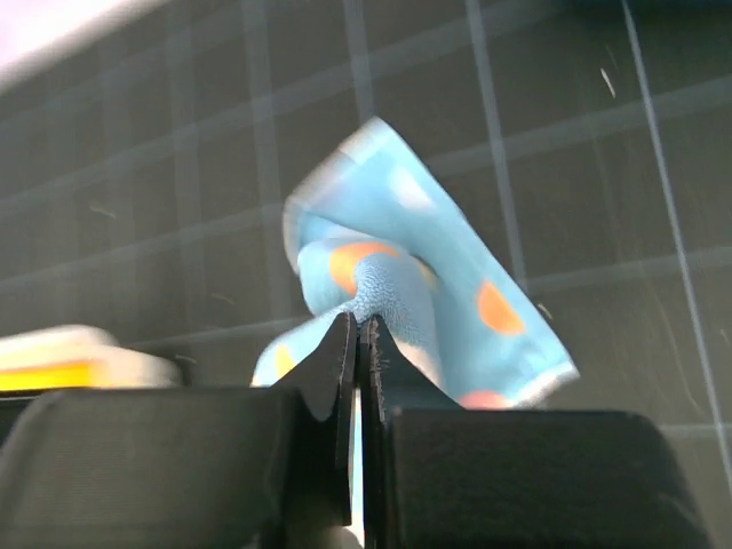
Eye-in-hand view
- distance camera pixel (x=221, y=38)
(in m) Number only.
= 0.462
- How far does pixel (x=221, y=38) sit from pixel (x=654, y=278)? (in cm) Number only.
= 45.5
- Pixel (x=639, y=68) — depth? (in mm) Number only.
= 307
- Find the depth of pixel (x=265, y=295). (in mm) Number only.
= 416
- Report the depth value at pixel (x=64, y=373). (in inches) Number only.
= 17.5
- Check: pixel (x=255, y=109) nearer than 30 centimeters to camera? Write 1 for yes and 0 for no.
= 0
